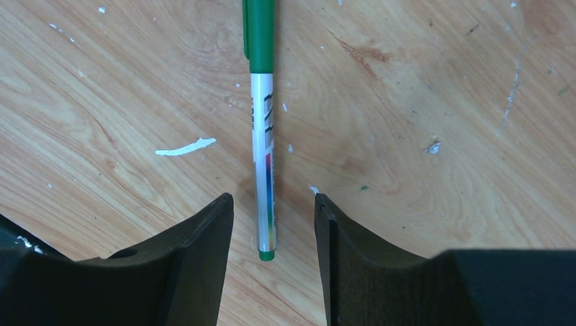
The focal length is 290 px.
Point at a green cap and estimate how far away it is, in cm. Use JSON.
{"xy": [261, 60], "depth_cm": 12.7}
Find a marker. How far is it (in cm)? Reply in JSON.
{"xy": [265, 136], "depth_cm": 13.7}
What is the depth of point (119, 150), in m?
0.155
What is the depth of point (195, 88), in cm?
14.2
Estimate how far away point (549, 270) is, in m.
0.032
